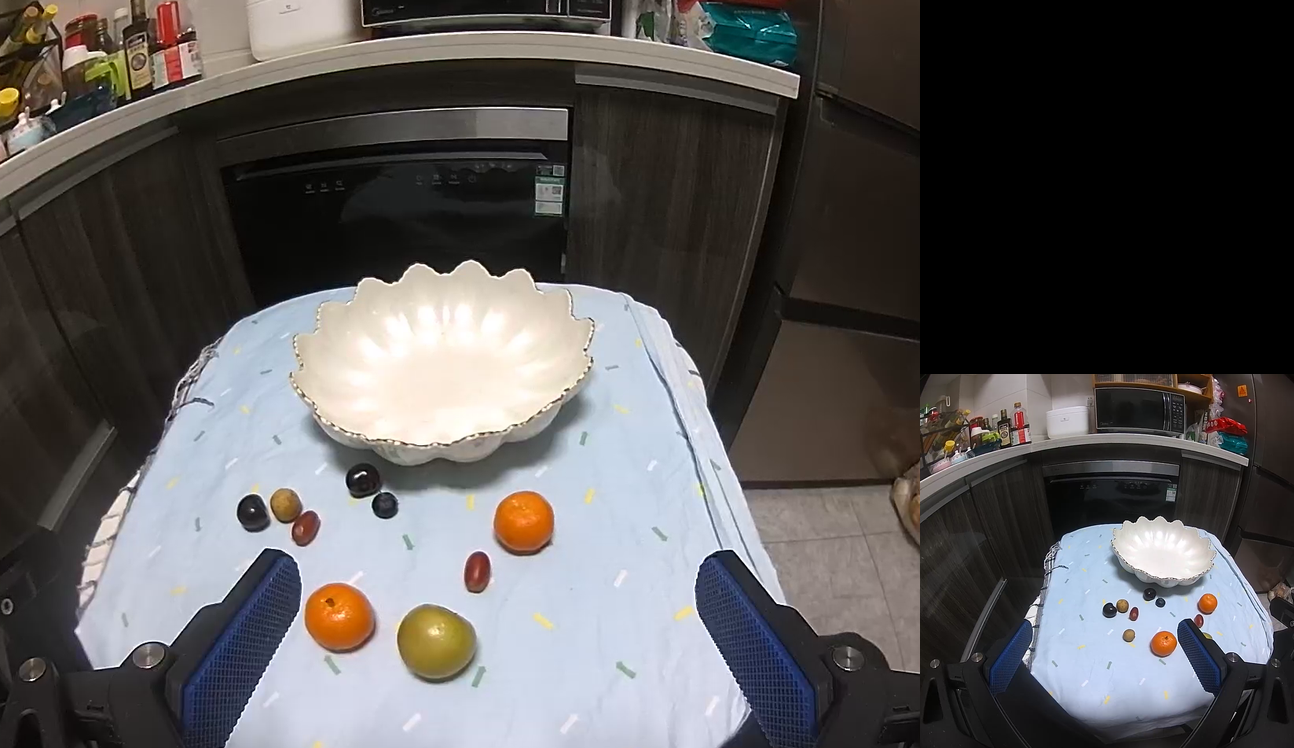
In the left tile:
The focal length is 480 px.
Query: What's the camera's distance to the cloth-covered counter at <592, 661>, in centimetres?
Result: It's 26.0 centimetres away.
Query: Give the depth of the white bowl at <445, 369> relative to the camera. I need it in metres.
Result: It's 0.499 metres away.
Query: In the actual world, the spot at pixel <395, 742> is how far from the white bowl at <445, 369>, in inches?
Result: It's about 13.9 inches.
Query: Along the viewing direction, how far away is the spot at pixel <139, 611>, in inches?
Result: Close to 11.6 inches.
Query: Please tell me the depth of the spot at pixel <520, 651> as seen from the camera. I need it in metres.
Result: Maybe 0.273 metres.
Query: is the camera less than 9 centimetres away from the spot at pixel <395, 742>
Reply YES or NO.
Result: NO
